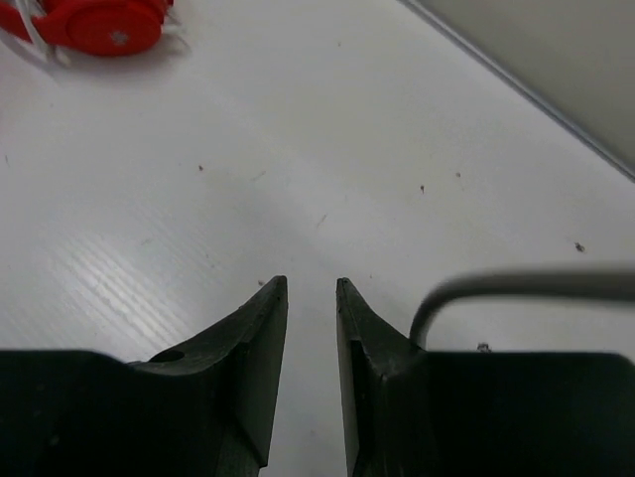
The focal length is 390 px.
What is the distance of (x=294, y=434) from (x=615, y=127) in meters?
0.513

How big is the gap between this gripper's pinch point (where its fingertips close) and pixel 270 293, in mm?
32

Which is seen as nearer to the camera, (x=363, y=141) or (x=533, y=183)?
(x=363, y=141)

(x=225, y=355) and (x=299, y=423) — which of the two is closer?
(x=225, y=355)

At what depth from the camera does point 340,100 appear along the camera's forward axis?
38.8 centimetres

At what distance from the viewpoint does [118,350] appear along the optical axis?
244mm

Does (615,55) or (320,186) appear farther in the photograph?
(615,55)

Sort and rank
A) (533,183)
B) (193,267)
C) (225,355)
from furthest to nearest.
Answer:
1. (533,183)
2. (193,267)
3. (225,355)

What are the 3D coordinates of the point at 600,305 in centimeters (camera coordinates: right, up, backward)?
(25.7, -6.5, -36.1)

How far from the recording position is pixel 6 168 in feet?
0.902

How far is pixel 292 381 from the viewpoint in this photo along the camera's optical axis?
0.862 ft

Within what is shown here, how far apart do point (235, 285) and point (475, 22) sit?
46.2cm

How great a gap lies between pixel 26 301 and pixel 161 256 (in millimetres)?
84

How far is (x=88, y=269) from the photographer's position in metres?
0.260

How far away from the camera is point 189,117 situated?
0.333 metres

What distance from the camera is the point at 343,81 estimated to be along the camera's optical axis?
1.314 feet

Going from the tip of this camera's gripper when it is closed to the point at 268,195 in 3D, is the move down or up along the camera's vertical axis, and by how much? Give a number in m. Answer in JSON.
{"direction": "up", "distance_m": 0.052}

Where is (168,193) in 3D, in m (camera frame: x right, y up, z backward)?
(-0.122, 0.033, -0.299)

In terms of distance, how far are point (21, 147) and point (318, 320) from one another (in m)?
0.254

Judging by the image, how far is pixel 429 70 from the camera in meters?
0.446

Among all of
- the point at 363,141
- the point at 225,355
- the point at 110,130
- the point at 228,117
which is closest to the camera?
the point at 225,355

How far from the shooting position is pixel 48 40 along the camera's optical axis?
0.974 feet

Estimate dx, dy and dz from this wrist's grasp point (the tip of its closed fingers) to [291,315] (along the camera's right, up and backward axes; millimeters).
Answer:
(-20, -39, -133)

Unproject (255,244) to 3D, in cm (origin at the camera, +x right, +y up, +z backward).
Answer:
(-5.4, -0.7, -29.9)

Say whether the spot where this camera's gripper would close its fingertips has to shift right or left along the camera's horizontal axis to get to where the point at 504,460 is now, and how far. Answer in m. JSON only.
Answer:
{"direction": "right", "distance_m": 0.019}

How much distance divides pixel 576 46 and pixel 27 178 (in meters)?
0.563

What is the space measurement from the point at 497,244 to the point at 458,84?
20.3 centimetres
